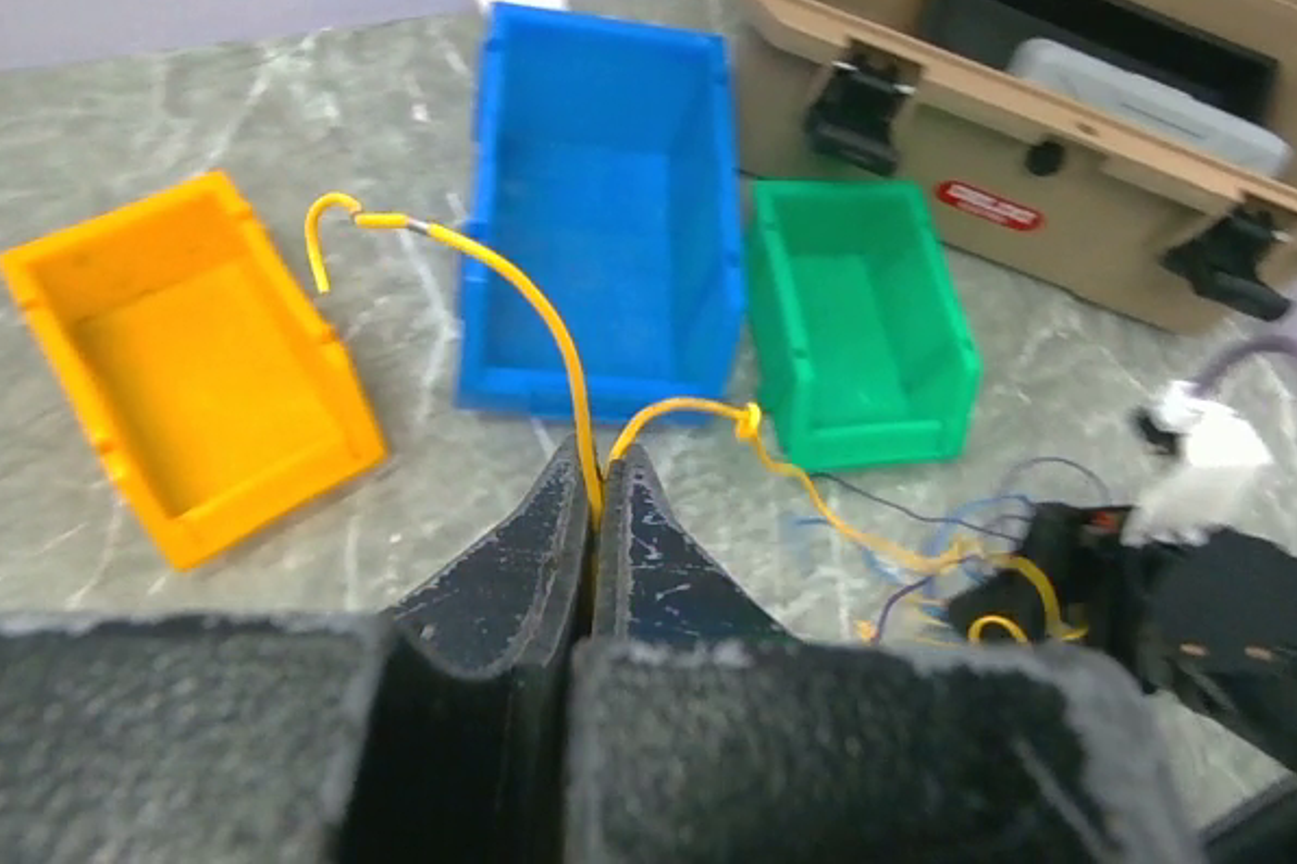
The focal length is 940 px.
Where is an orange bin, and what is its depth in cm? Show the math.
Position in the image: (188, 366)
Edges: (119, 209), (282, 516)
Apparent span = sqrt((282 - 119)^2 + (516 - 209)^2) = 348 px
Actual span: about 18.6 cm
Depth = focal length * actual span / apparent span = 940 * 18.6 / 348 = 50.2 cm
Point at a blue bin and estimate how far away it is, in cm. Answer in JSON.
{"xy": [601, 212], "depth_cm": 65.6}
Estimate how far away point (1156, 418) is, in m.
0.438
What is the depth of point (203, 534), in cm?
47.1
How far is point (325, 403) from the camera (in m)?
0.543
